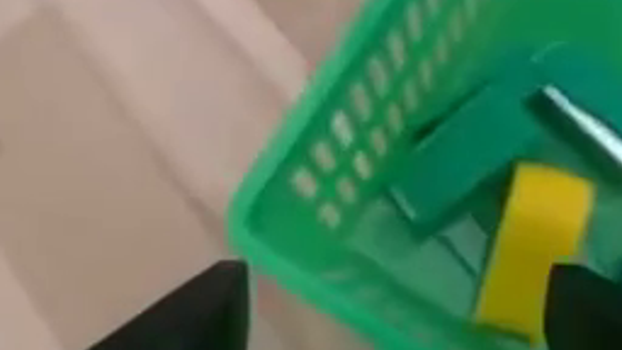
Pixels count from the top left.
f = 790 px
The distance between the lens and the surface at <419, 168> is 19 centimetres.
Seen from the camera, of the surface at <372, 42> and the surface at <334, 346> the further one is the surface at <334, 346>.
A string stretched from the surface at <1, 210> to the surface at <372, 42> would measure 12 centimetres.
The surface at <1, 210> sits 21 centimetres from the camera.
